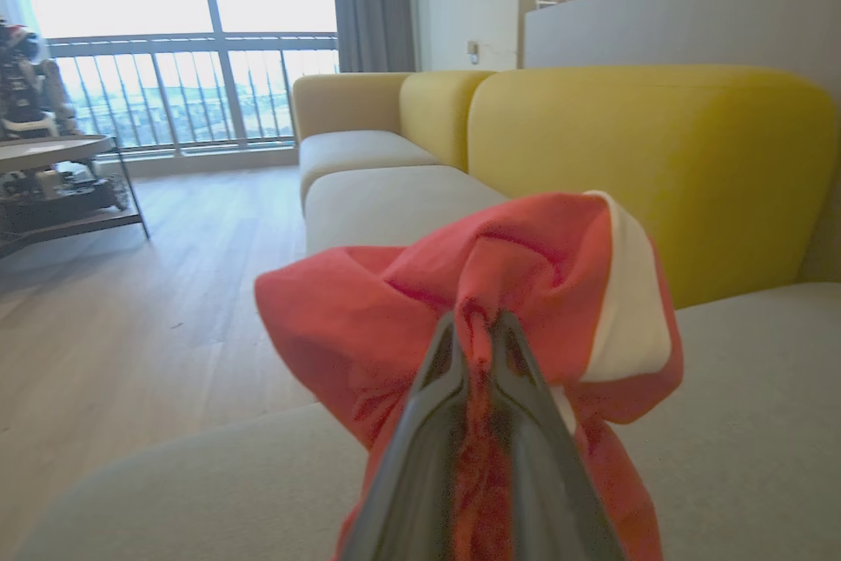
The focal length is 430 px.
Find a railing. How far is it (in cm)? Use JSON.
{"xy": [176, 92], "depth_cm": 325.9}
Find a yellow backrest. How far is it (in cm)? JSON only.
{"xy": [702, 140], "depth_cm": 67.6}
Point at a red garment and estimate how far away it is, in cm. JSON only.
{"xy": [547, 257], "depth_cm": 11.2}
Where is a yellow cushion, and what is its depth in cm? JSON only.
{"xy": [435, 96], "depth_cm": 191.3}
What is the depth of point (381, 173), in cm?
145.4
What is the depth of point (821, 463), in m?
0.334
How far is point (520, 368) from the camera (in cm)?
8.8
